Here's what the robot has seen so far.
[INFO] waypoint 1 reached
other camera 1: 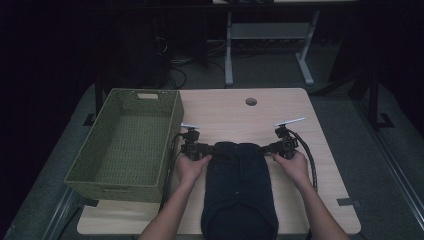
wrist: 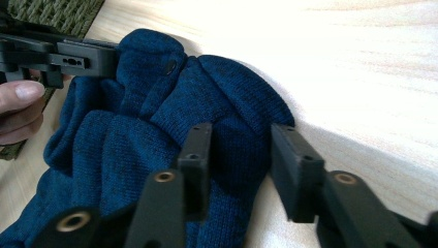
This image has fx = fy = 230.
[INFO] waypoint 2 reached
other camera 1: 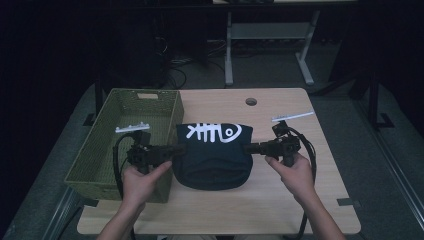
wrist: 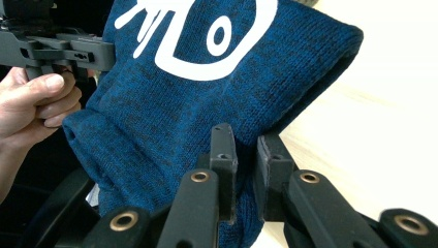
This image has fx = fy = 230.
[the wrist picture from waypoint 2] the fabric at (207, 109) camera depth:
13 cm
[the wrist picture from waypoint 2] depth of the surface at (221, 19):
14 cm
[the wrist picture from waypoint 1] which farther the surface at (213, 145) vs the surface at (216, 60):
The surface at (216, 60)
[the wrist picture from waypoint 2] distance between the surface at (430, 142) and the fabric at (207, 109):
22 cm
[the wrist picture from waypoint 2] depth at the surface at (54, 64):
21 cm
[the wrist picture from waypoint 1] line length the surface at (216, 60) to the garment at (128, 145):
6 cm
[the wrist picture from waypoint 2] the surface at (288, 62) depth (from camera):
9 cm
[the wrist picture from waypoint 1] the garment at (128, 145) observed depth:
11 cm
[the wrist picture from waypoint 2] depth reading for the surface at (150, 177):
16 cm
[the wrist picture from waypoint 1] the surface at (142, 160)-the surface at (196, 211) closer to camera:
The surface at (196, 211)
